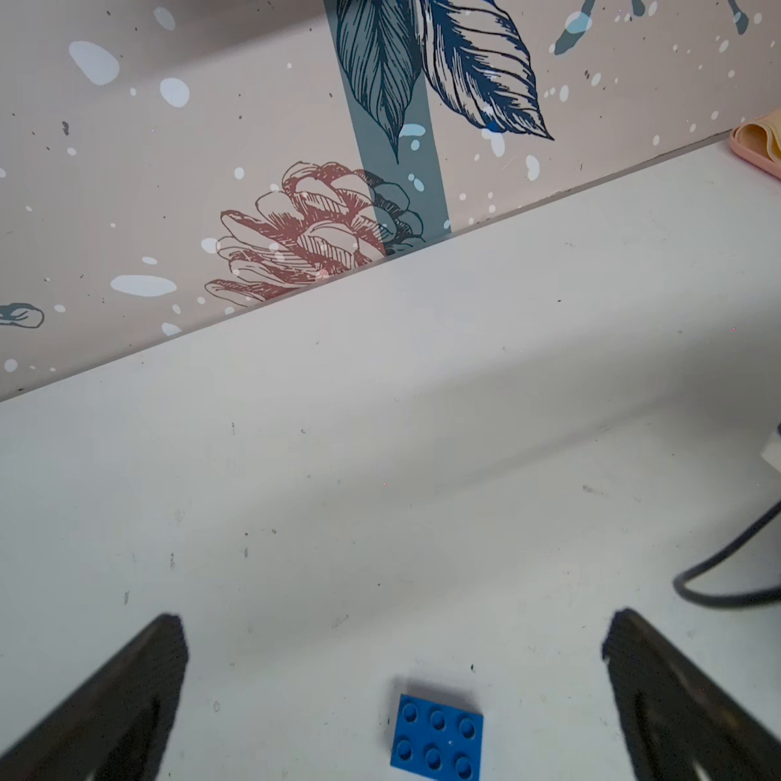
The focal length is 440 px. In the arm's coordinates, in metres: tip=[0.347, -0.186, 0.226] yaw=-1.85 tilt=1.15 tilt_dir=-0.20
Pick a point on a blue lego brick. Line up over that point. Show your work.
Blue lego brick: pixel (437, 744)
Going straight down, the gripper lands at: (451, 709)
Error right in the picture ≈ -0.009 m
Error up in the picture ≈ -0.014 m
Picture right, in the arm's axes = (cos(yaw), sin(yaw)) = (cos(-1.85), sin(-1.85)) = (-0.276, -0.961)
Picture up, in the arm's axes = (-sin(yaw), cos(yaw)) = (0.961, -0.276)
Move = error right * picture right + error up * picture up = -0.009 * (-0.276, -0.961) + (-0.014) * (0.961, -0.276) = (-0.011, 0.013) m
Target = tip + move = (0.347, -0.186) + (-0.011, 0.013) = (0.336, -0.173) m
Distance to move = sqrt((-0.011)^2 + 0.013^2) = 0.017 m
Lined up before moving (within 0.02 m)? 0.017 < 0.02, so yes
